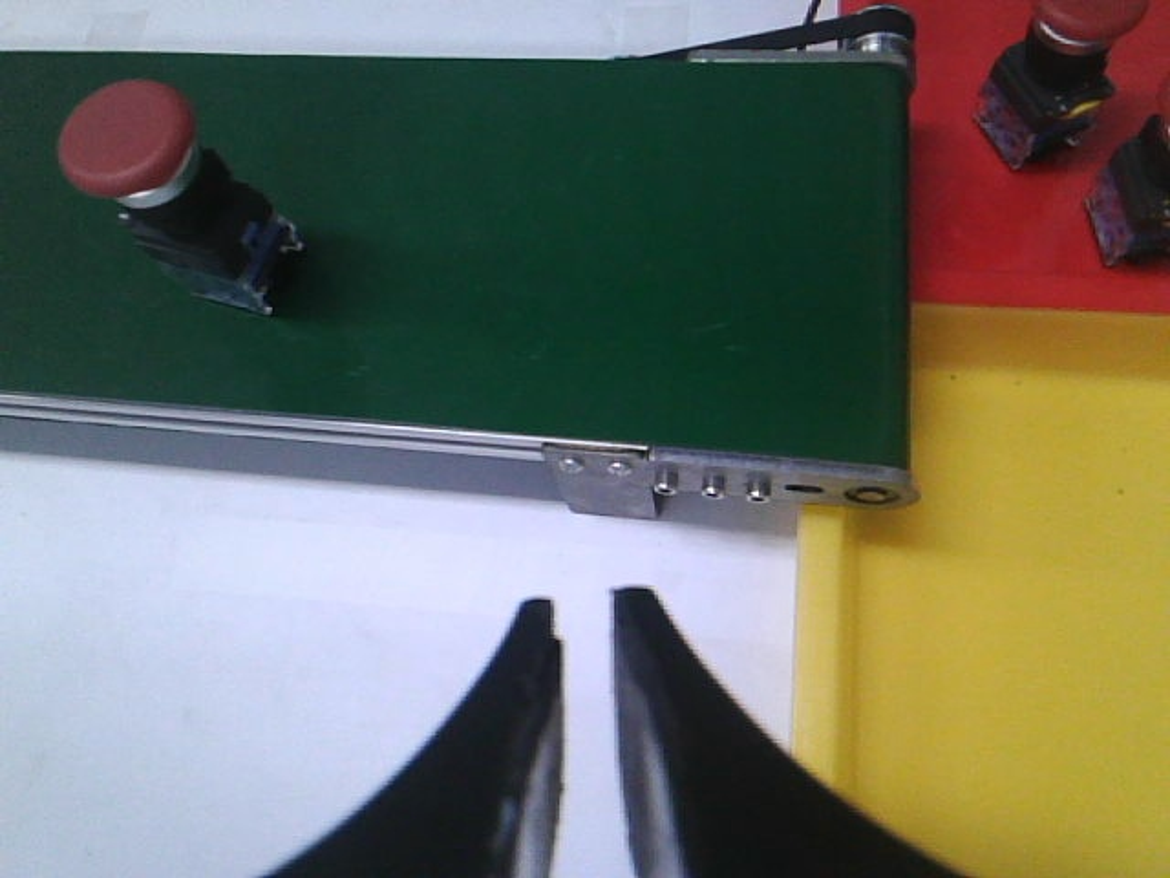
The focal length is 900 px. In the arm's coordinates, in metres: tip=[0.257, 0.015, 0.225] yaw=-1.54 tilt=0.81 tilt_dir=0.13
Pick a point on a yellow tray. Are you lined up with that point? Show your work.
Yellow tray: at (1022, 586)
Going straight down, the gripper lands at: (670, 779)
Error right in the picture ≈ 0.124 m
Error up in the picture ≈ 0.058 m
Picture right, in the arm's axes = (cos(yaw), sin(yaw)) = (cos(-1.54), sin(-1.54)) = (0.031, -1.000)
Picture up, in the arm's axes = (-sin(yaw), cos(yaw)) = (1.000, 0.031)
Move = error right × picture right + error up × picture up = 0.124 × (0.031, -1.000) + 0.058 × (1.000, 0.031) = (0.062, -0.122) m
Target = tip + move = (0.257, 0.015) + (0.062, -0.122) = (0.319, -0.107) m
Distance to move = √(0.062² + (-0.122)²) = 0.137 m
Lined up (within 0.02 m)? 0.137 ≥ 0.02, so no
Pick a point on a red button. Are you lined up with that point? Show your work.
Red button: at (158, 183)
Going straight down, the gripper lands at: (670, 779)
Error right in the picture ≈ -0.122 m
Error up in the picture ≈ 0.142 m
Picture right, in the arm's axes = (cos(yaw), sin(yaw)) = (cos(-1.54), sin(-1.54)) = (0.031, -1.000)
Picture up, in the arm's axes = (-sin(yaw), cos(yaw)) = (1.000, 0.031)
Move = error right × picture right + error up × picture up = -0.122 × (0.031, -1.000) + 0.142 × (1.000, 0.031) = (0.138, 0.126) m
Target = tip + move = (0.257, 0.015) + (0.138, 0.126) = (0.395, 0.141) m
Distance to move = √(0.138² + 0.126²) = 0.187 m
Lined up (within 0.02 m)? 0.187 ≥ 0.02, so no
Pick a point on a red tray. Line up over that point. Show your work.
Red tray: at (989, 222)
Going straight down, the gripper lands at: (670, 779)
Error right in the picture ≈ 0.140 m
Error up in the picture ≈ 0.204 m
Picture right, in the arm's axes = (cos(yaw), sin(yaw)) = (cos(-1.54), sin(-1.54)) = (0.031, -1.000)
Picture up, in the arm's axes = (-sin(yaw), cos(yaw)) = (1.000, 0.031)
Move = error right × picture right + error up × picture up = 0.140 × (0.031, -1.000) + 0.204 × (1.000, 0.031) = (0.208, -0.134) m
Target = tip + move = (0.257, 0.015) + (0.208, -0.134) = (0.465, -0.119) m
Distance to move = √(0.208² + (-0.134)²) = 0.247 m
Lined up before moving (within 0.02 m)? 0.247 ≥ 0.02, so no
